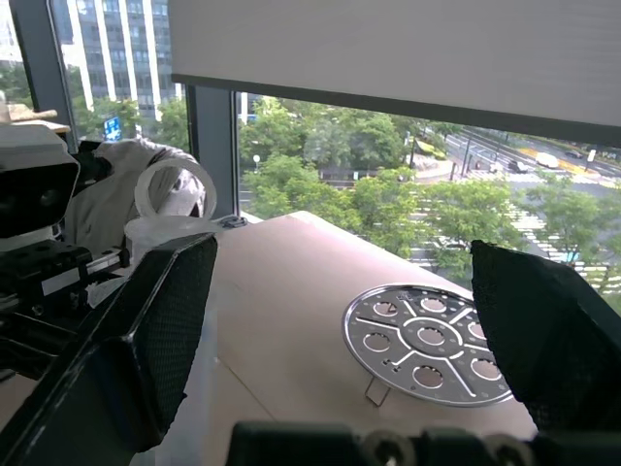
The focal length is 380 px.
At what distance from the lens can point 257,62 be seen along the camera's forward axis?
874 mm

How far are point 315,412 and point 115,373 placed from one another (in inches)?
13.09

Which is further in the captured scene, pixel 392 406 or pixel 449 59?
pixel 449 59

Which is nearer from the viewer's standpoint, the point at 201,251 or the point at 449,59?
the point at 201,251

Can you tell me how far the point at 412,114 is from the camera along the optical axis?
0.674 metres

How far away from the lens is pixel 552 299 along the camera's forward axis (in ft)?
0.231

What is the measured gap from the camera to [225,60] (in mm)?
939

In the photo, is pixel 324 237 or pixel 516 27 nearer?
pixel 516 27

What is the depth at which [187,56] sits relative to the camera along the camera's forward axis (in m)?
1.027

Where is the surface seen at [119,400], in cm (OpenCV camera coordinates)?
(-3.0, 2.8, 6.3)

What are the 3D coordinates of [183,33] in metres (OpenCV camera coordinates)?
(-0.312, -0.521, 1.009)

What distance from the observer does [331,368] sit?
401 mm

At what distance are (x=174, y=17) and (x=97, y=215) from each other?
56.8 centimetres

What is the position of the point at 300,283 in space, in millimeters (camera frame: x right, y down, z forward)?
(-3, 76, 561)

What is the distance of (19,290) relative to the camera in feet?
0.556

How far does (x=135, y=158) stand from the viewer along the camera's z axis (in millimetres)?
1015

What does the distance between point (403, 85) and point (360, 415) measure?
54.6cm

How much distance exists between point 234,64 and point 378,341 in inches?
29.89

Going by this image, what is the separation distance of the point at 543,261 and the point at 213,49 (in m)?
1.024

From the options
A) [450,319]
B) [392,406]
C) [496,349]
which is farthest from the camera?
[450,319]

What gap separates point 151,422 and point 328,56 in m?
0.785

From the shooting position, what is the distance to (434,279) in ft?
1.832

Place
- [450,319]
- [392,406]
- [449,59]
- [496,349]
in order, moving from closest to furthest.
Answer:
[496,349], [392,406], [450,319], [449,59]
